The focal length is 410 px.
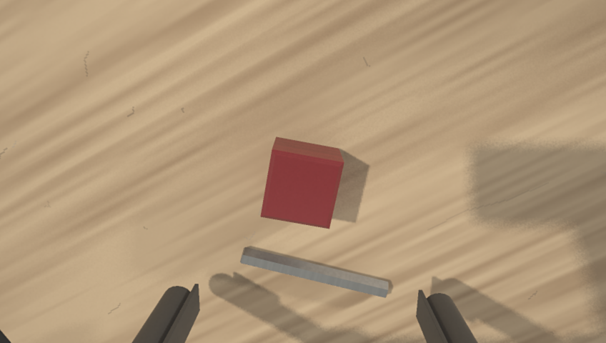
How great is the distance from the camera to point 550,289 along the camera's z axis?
0.150 metres

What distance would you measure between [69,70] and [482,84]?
0.130m

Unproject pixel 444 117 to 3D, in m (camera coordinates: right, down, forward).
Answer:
(0.046, -0.017, 0.133)

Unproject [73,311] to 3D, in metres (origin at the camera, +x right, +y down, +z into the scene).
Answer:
(-0.085, 0.052, 0.152)

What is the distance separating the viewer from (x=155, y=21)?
125 millimetres

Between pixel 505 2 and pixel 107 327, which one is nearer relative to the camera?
pixel 505 2

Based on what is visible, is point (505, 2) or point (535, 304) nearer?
point (505, 2)

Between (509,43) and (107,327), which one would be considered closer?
(509,43)

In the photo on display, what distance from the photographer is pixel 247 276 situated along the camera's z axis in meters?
0.148

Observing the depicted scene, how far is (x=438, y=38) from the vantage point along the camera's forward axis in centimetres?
12.6

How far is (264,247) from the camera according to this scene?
0.145 m

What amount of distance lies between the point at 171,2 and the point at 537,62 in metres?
0.113

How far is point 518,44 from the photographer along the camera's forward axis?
12.6 centimetres

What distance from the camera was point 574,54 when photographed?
0.127m

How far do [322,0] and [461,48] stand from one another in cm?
4.5

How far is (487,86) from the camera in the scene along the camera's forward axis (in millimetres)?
130

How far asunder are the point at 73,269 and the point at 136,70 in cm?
7.6
